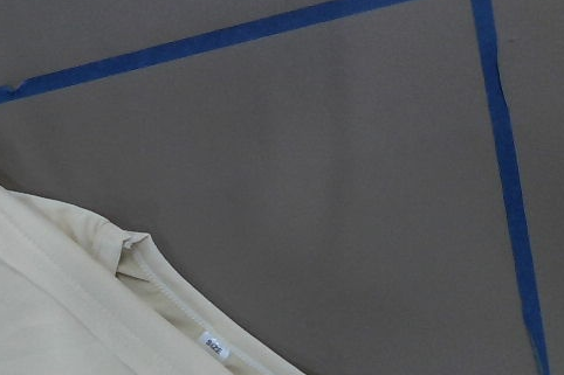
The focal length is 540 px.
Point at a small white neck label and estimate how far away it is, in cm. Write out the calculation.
Position in the image: (214, 346)
Opposite edges: (201, 334), (227, 357)
Apparent size = √((227 - 201)² + (357 - 334)²) = 35 px
Physical size ≈ 2.1 cm
Depth = focal length × physical size / apparent size = 540 × 2.1 / 35 = 32.4 cm
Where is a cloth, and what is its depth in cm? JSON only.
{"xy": [23, 337], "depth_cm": 33.2}
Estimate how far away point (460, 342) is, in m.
0.309
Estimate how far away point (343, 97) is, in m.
0.299
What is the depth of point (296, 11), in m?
0.295
